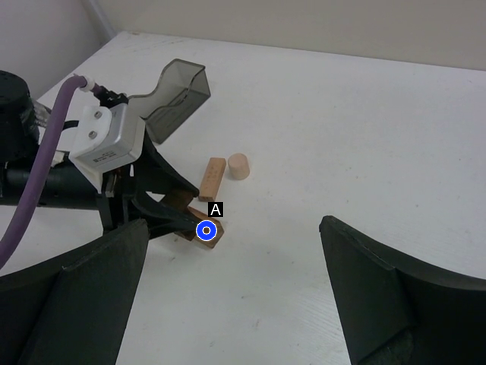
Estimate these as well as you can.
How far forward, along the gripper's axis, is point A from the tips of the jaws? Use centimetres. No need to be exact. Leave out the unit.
12
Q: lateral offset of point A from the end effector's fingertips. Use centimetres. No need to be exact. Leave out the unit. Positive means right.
-4
